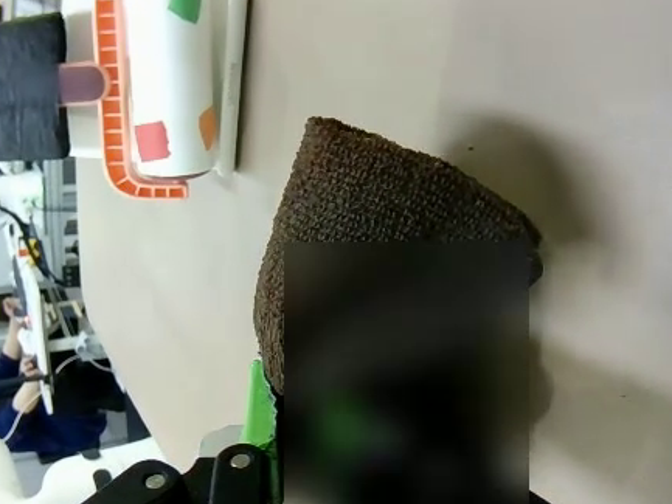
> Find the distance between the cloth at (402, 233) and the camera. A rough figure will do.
5 inches
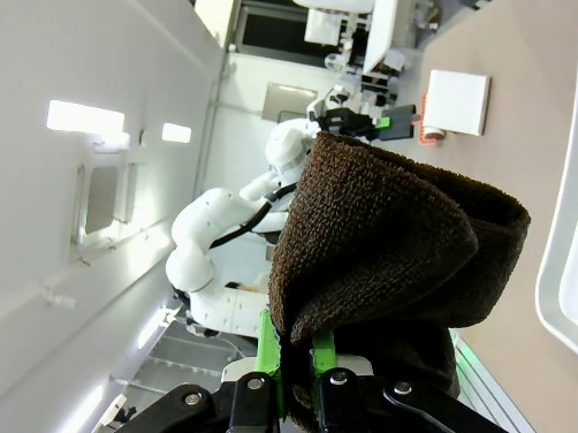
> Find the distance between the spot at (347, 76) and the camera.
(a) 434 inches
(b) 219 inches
b
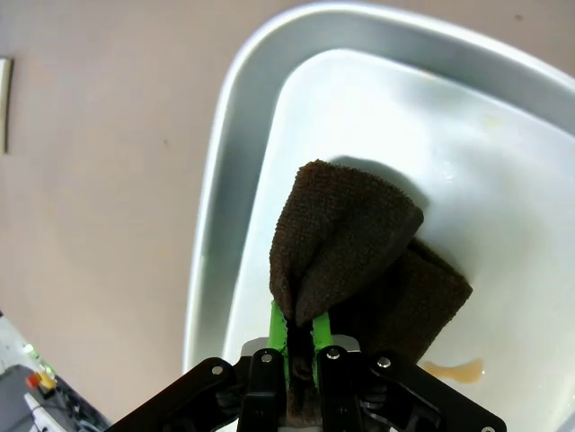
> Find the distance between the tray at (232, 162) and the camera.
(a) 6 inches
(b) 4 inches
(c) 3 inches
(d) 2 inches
a
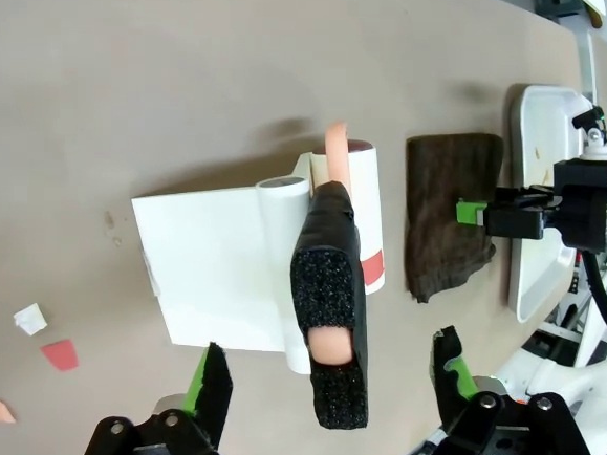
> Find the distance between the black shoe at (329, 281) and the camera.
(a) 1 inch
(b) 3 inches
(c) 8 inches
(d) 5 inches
d
